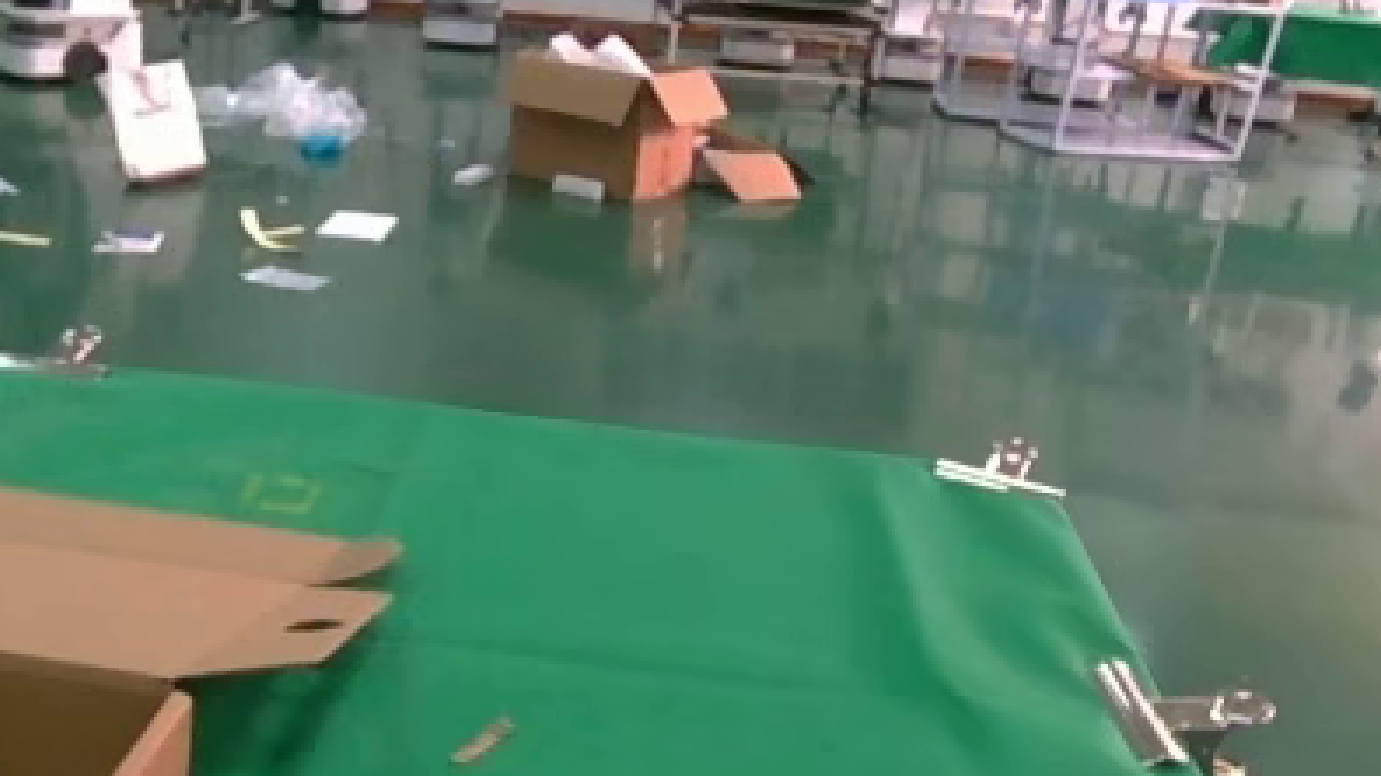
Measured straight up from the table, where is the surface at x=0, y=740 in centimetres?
1.6
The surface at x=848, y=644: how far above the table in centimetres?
0.0
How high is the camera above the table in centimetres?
32.9
